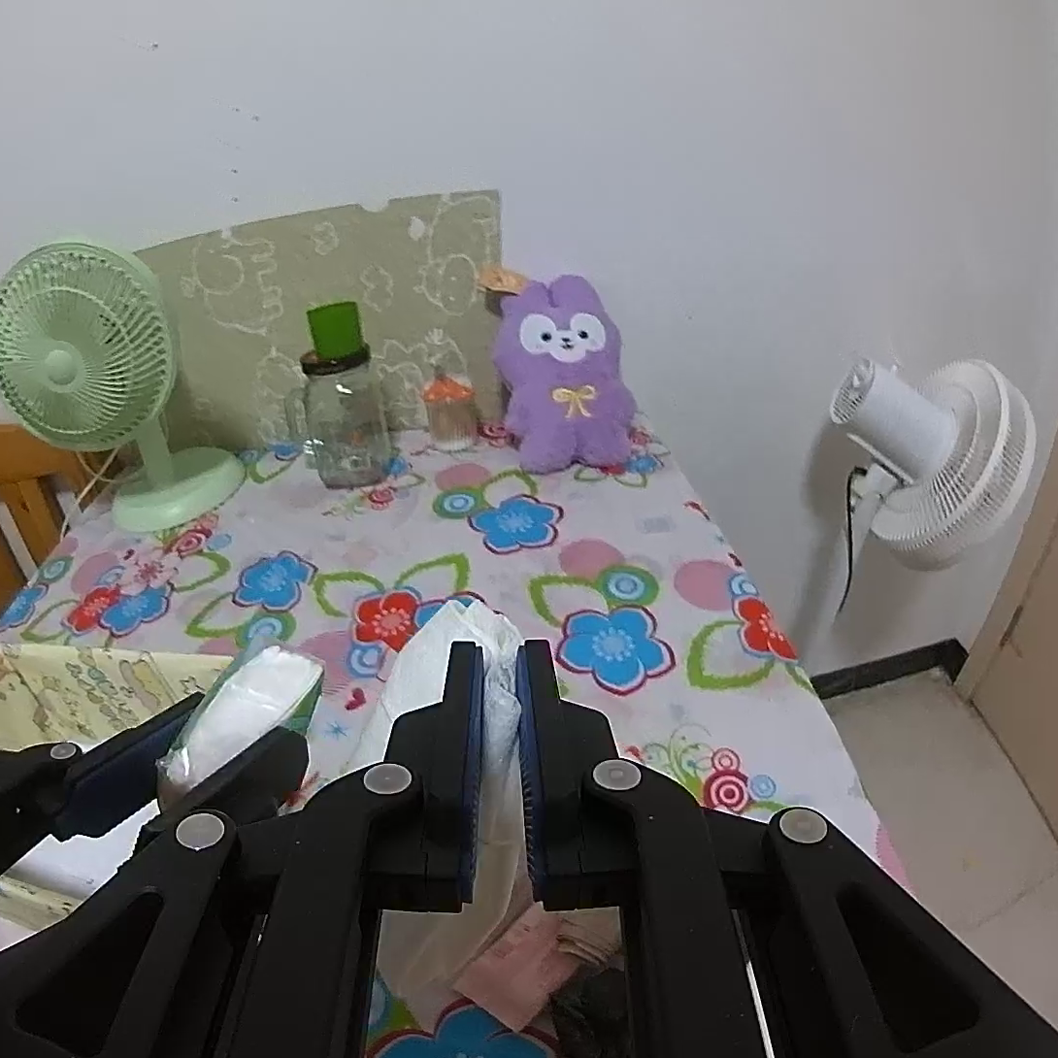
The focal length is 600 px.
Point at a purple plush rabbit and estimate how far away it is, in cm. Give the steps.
Position in the image: (556, 345)
Opposite edges: (508, 385), (618, 365)
Apparent size = sqrt((618 - 508)^2 + (385 - 365)^2) = 112 px
Actual size: about 11.9 cm
Depth = focal length * actual size / apparent size = 600 * 11.9 / 112 = 63.8 cm
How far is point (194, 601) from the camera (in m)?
0.468
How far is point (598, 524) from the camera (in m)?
0.524
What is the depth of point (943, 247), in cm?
62.8
